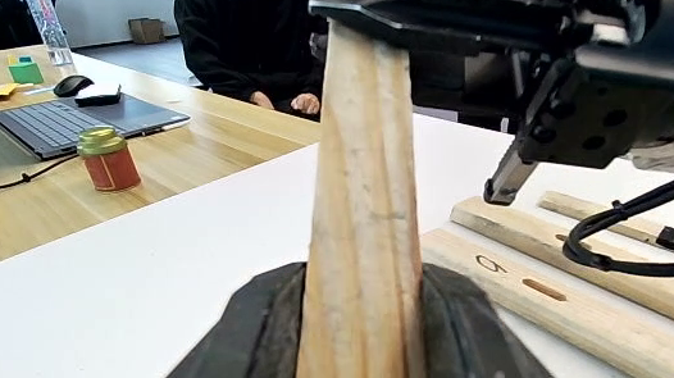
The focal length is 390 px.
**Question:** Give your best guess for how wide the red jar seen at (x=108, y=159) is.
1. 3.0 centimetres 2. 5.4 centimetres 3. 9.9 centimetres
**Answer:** 2

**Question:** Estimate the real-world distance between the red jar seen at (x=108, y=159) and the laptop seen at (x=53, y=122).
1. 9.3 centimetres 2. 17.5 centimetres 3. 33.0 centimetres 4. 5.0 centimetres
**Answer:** 3

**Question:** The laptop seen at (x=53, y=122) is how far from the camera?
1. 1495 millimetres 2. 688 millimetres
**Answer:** 2

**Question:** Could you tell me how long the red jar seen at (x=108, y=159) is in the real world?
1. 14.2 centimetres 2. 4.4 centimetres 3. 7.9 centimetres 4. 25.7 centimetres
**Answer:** 3

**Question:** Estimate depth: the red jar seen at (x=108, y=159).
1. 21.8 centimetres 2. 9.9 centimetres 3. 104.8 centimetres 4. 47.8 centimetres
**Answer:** 4

